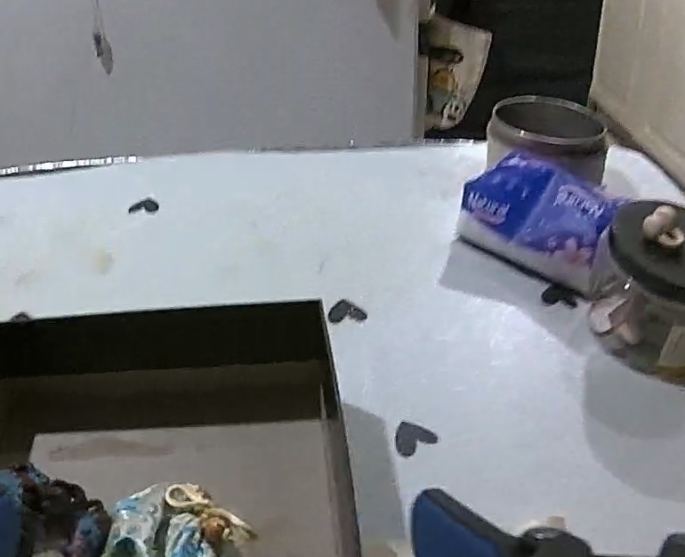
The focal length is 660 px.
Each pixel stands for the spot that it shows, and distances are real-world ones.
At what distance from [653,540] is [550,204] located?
0.251 meters

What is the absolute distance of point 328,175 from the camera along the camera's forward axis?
61.4 centimetres

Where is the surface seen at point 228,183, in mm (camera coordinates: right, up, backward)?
(-104, 88, -604)

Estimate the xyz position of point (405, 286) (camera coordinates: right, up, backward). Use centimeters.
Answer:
(4.6, -0.5, -48.2)

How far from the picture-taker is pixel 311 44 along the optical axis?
1.187 meters

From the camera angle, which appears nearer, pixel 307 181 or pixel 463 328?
pixel 463 328

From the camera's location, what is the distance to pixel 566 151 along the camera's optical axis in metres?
0.542

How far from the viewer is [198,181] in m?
0.604

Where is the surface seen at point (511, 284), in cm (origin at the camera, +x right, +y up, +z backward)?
(12.7, -0.3, -48.5)

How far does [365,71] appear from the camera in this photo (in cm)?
123.1

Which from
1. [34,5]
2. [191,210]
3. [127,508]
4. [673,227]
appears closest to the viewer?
[127,508]

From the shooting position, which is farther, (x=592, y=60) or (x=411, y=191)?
(x=592, y=60)

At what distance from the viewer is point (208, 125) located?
49.00 inches

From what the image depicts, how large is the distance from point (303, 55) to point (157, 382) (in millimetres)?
958

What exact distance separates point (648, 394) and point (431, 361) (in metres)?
0.149

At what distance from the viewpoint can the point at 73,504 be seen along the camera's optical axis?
0.267 meters

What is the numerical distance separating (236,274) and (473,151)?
303 millimetres

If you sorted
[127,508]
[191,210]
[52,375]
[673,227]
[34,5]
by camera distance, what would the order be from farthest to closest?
[34,5] > [191,210] > [673,227] > [52,375] > [127,508]

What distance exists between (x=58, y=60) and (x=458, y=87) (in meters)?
0.790

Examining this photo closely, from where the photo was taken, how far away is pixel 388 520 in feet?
1.057

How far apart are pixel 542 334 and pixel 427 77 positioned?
38.36 inches

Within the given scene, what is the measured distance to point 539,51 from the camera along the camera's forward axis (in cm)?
128.9
